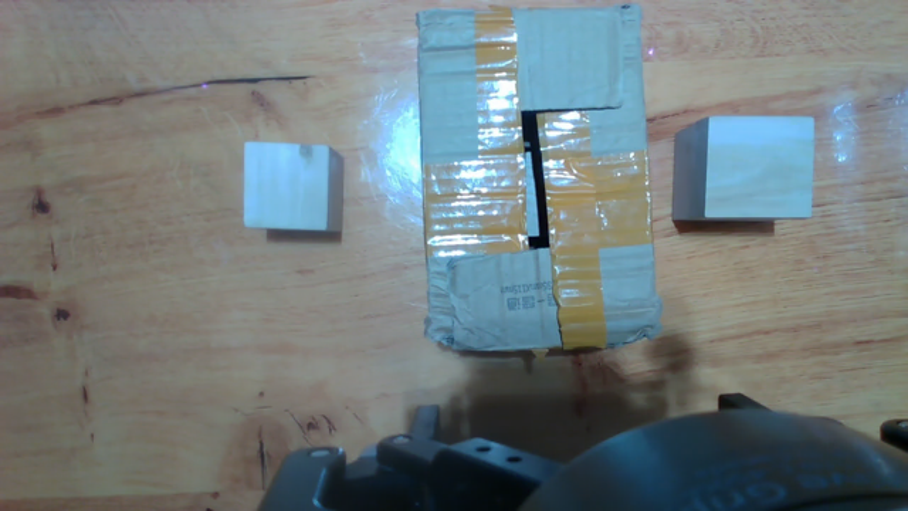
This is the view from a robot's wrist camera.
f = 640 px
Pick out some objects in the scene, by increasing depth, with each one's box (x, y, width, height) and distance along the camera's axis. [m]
cardboard box: [417, 6, 244, 345]; 0.337 m
white wooden cube: [672, 116, 142, 104]; 0.367 m
white wooden cube: [244, 142, 99, 91]; 0.378 m

